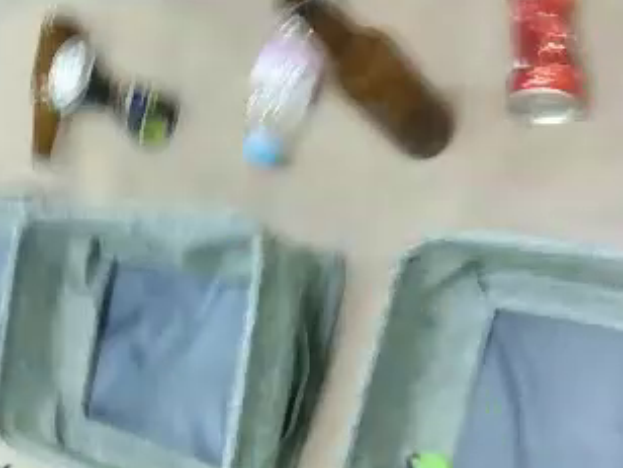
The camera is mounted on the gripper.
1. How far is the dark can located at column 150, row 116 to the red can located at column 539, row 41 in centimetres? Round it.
39 centimetres
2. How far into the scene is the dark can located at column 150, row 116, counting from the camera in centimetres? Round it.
71 centimetres
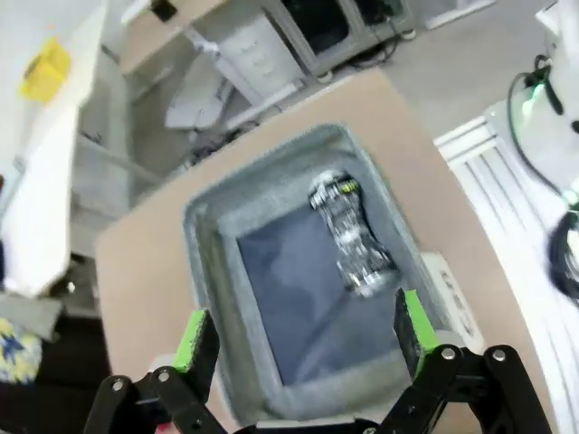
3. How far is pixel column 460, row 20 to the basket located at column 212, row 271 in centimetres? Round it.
163 centimetres
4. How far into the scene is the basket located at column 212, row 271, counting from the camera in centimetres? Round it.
38 centimetres
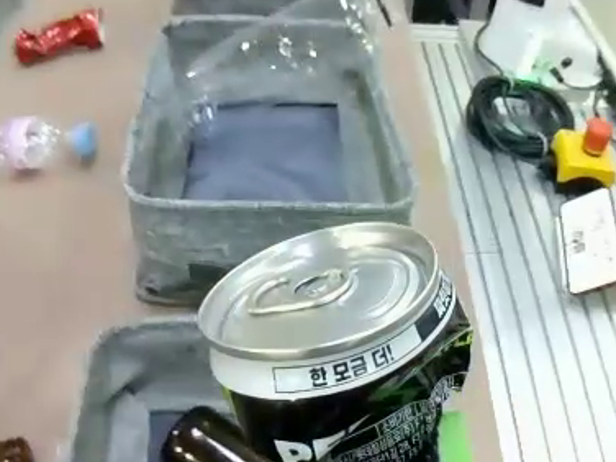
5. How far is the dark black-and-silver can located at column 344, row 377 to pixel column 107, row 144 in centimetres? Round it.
57 centimetres
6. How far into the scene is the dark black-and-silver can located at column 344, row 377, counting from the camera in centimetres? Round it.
10 centimetres
